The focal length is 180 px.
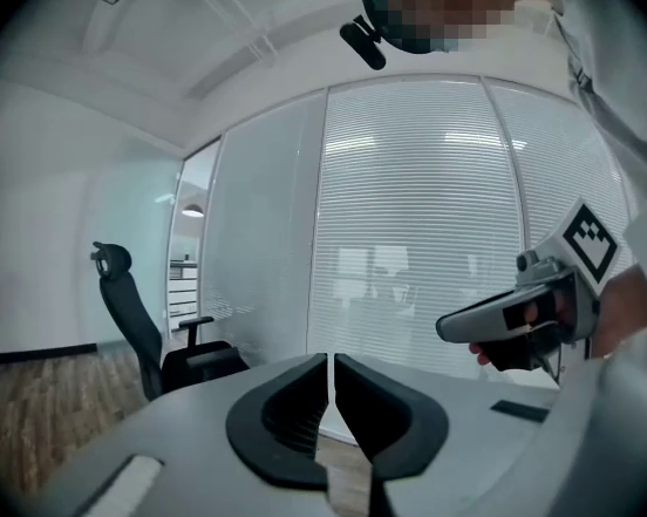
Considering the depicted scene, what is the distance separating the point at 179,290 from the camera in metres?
2.142

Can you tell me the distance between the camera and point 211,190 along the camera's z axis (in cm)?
144.5

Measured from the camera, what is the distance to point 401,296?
776mm

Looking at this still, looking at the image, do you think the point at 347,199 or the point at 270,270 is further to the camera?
the point at 270,270

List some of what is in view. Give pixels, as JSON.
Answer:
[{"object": "blinds-covered glass wall", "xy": [421, 240]}]

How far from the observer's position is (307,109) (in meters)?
1.096

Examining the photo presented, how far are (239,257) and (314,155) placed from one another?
0.855 metres

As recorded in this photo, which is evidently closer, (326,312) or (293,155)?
(326,312)

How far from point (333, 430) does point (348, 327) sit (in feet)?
2.384

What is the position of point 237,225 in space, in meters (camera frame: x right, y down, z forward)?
(-0.641, -0.249, 1.243)

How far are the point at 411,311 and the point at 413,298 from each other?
0.062 metres

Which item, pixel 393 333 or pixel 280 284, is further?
pixel 280 284

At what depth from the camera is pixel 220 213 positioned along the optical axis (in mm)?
1344

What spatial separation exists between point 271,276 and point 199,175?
206.3 centimetres

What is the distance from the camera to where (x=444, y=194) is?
0.728 meters

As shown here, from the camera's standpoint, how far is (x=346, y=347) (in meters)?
0.856

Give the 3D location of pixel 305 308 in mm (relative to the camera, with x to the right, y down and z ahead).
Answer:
(-103, 283, 962)

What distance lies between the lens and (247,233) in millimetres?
1188
